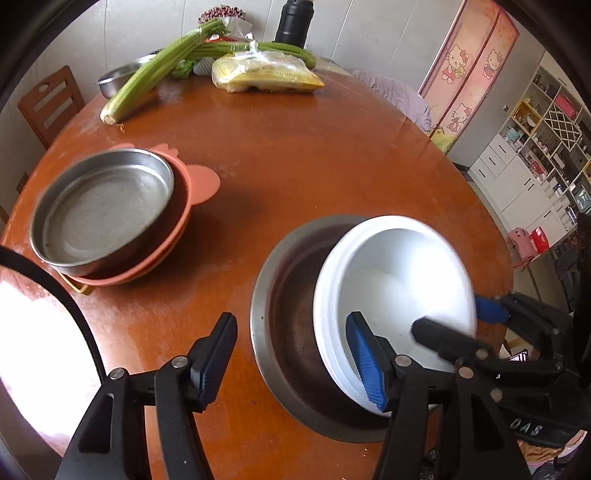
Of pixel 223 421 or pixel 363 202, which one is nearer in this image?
pixel 223 421

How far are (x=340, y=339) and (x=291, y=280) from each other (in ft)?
0.160

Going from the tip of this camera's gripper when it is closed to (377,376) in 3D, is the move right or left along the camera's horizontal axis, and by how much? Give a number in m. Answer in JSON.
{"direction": "right", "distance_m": 0.030}

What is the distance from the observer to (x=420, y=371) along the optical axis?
6.5 centimetres

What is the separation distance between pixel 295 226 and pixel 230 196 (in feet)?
0.220

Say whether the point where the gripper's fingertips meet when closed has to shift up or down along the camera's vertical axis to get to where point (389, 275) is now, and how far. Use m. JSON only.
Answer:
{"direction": "up", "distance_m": 0.023}

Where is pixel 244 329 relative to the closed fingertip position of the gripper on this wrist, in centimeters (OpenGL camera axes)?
(-3.3, -1.3, -1.5)

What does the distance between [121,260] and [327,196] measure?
7.53 inches

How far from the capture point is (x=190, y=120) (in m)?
0.258

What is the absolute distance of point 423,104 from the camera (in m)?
0.925

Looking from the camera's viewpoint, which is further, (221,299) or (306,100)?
(306,100)

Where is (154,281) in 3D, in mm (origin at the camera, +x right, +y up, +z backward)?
(-103, -17, -146)

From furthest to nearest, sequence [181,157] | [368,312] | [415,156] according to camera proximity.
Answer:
[415,156], [181,157], [368,312]

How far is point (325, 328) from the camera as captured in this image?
9.2 centimetres

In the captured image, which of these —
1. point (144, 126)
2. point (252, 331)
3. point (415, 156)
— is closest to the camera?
point (252, 331)

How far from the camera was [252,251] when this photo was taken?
0.176 metres

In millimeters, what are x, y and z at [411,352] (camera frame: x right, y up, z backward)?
(74, -59, -120)

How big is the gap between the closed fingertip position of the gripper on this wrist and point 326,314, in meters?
0.041

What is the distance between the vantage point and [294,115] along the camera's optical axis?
0.311 metres

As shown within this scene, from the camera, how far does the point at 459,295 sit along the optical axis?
0.378 ft

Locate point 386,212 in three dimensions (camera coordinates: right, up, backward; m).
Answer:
(0.103, 0.051, -0.234)

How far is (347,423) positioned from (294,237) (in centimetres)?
10.6

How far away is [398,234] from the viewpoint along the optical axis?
0.122m

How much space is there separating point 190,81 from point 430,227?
0.538 metres

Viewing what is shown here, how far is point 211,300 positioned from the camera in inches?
5.89

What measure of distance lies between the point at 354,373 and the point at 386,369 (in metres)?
0.023

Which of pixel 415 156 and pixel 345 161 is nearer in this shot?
pixel 345 161
